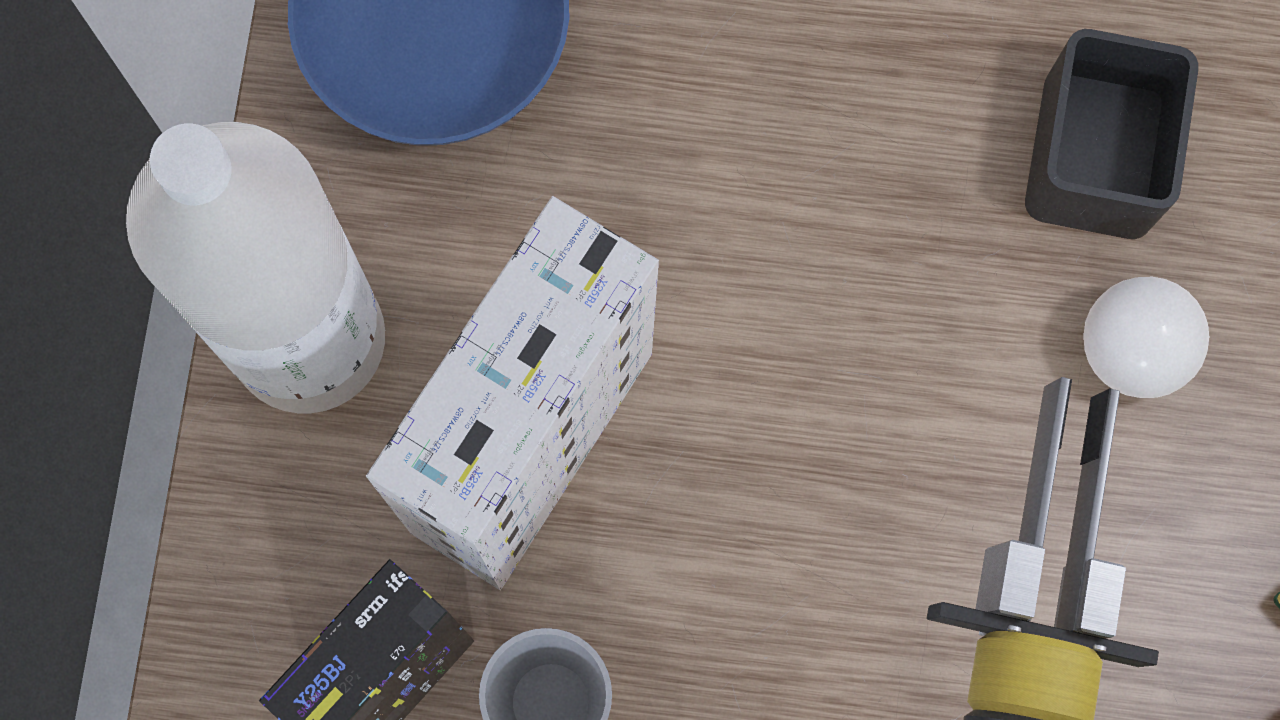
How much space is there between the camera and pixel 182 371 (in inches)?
73.53

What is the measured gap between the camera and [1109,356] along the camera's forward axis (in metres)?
1.039

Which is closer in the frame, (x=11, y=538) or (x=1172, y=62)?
(x=1172, y=62)

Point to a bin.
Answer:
[1112, 134]

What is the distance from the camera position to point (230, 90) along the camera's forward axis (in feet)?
6.338

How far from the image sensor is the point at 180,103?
1928 mm

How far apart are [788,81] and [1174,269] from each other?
24.6cm

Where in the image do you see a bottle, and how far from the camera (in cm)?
(256, 263), 83.6 cm

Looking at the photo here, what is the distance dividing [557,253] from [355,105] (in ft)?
0.840

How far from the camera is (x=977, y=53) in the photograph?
1.130m

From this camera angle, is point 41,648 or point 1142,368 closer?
point 1142,368

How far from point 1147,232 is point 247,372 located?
51.0 centimetres

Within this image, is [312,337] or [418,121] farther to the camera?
[418,121]

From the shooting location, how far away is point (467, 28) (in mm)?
1126

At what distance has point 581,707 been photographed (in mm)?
1040

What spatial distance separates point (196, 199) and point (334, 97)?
0.310 metres

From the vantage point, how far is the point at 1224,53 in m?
1.132

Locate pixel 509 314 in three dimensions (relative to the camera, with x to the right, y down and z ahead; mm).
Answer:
(-60, -21, 888)

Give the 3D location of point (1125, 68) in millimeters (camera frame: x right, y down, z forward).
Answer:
(277, -166, 1100)
